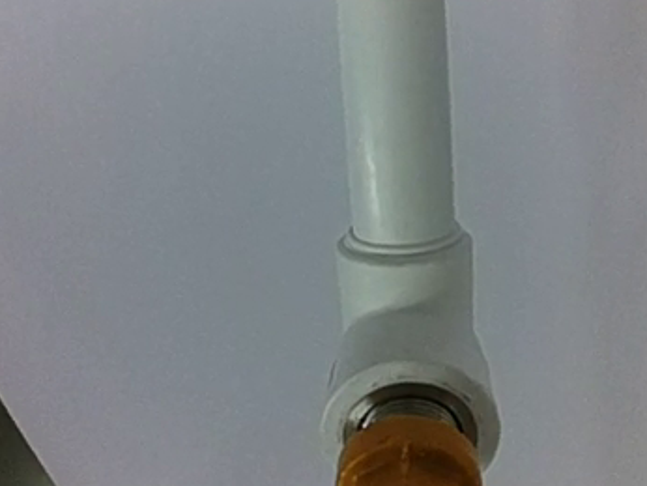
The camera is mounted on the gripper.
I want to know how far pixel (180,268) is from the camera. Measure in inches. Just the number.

20.3

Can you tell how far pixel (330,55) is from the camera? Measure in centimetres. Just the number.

39.4

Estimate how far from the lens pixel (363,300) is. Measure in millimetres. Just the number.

146

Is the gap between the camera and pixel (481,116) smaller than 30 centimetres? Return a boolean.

False

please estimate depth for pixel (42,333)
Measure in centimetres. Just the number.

60.1

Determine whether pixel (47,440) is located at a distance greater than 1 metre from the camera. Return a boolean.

False

